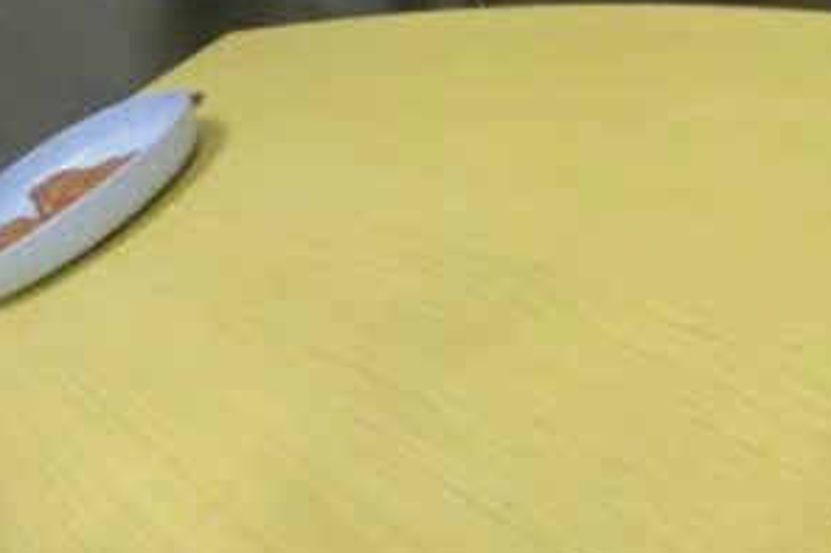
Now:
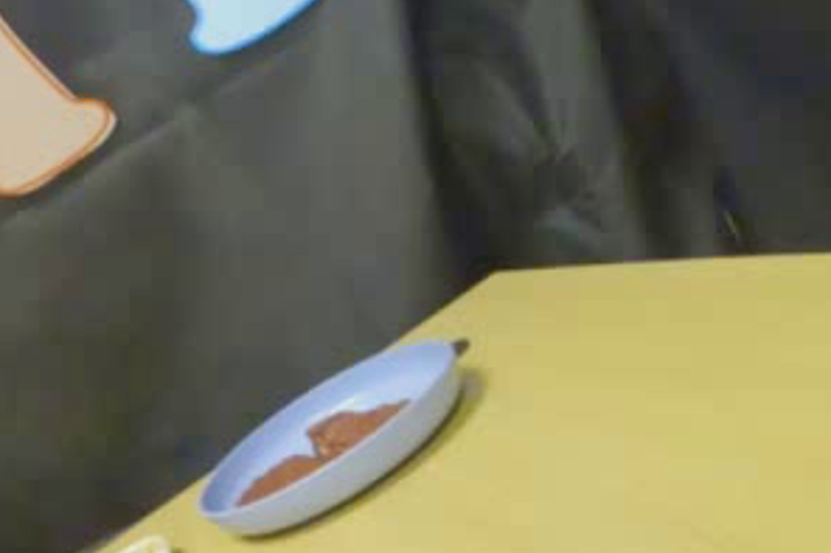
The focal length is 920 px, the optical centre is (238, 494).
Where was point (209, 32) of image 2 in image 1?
out of view
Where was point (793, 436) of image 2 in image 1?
[593, 175]
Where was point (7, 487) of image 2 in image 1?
out of view
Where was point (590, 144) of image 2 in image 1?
out of view
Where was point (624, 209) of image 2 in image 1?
out of view
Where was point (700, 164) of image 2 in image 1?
out of view
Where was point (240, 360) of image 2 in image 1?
out of view
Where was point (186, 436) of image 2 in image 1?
out of view
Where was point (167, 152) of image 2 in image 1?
out of view
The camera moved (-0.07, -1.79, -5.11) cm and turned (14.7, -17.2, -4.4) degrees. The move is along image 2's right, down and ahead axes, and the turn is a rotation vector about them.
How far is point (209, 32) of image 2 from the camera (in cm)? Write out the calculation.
In image 1: out of view, so can't triangulate
Estimated depth ≈ 84.7 cm
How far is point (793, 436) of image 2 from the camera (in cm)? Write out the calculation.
In image 1: (593, 175)
Lens distortion: too large to triangulate
Estimated depth ≈ 30.5 cm
